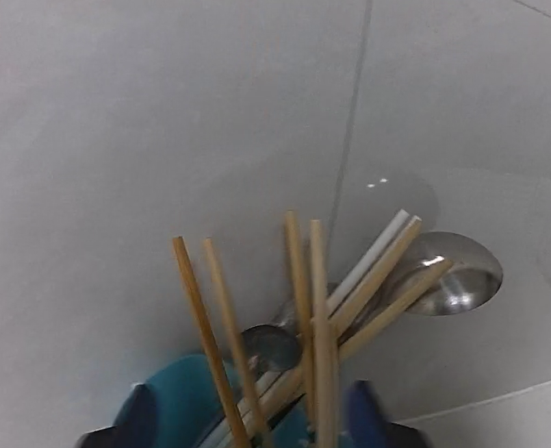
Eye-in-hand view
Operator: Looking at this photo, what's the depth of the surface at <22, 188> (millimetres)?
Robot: It's about 154 mm away.
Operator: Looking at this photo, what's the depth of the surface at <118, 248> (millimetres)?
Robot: It's about 182 mm away.
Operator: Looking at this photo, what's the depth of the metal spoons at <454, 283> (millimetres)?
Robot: It's about 173 mm away.
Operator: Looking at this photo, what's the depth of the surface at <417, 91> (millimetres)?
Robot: It's about 170 mm away.
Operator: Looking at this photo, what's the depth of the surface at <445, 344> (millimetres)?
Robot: It's about 283 mm away.
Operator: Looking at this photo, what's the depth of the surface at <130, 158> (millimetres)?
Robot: It's about 161 mm away.
